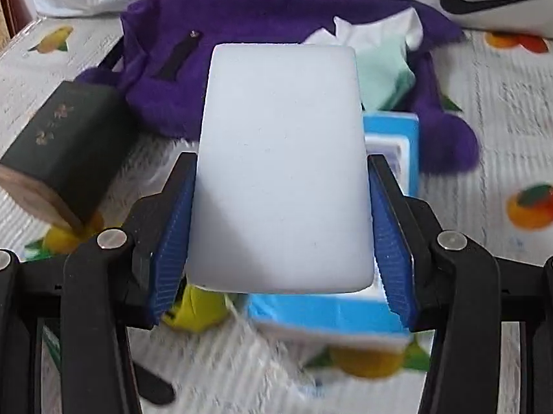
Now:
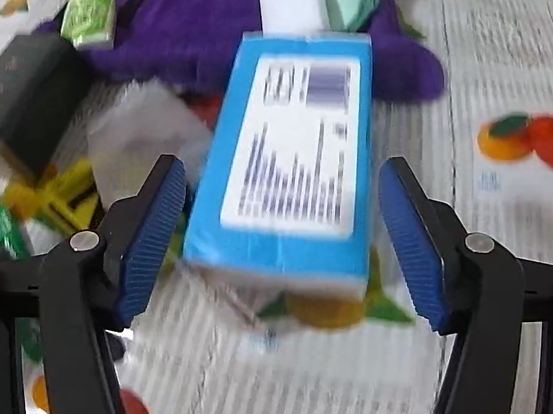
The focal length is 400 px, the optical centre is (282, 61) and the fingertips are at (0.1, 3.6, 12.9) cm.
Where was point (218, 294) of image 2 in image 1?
[268, 346]
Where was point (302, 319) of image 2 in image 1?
[346, 370]
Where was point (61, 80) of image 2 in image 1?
[110, 131]
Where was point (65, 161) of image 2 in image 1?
[113, 211]
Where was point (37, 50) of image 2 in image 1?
[87, 100]
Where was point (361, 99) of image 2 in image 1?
[409, 173]
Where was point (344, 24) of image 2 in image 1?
[382, 102]
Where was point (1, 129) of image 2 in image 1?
[49, 177]
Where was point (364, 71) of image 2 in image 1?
[412, 147]
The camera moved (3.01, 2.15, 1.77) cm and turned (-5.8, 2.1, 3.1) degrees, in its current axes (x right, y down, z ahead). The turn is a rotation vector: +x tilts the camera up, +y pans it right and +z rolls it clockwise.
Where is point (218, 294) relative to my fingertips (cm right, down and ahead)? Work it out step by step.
Same point in image 1: (268, 346)
Lens distortion: too large to triangulate
Estimated depth ≈ 20.3 cm
Right of the camera ≈ -3.8 cm
Down from the camera ≈ 13.6 cm
From the fingertips = (right, down, depth) - fingertips = (-3.8, 13.6, 20.3) - (0.1, 3.6, 12.9) = (-3.9, 10.0, 7.4) cm
If I closed now, would that point be between the fingertips? no
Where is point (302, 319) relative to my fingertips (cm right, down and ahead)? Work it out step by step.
Same point in image 1: (346, 370)
Lens distortion: too large to triangulate
Estimated depth ≈ 18.8 cm
Right of the camera ≈ 1.1 cm
Down from the camera ≈ 14.3 cm
From the fingertips = (right, down, depth) - fingertips = (1.1, 14.3, 18.8) - (0.1, 3.6, 12.9) = (1.0, 10.7, 5.9) cm
If I closed now, would that point be between the fingertips? no
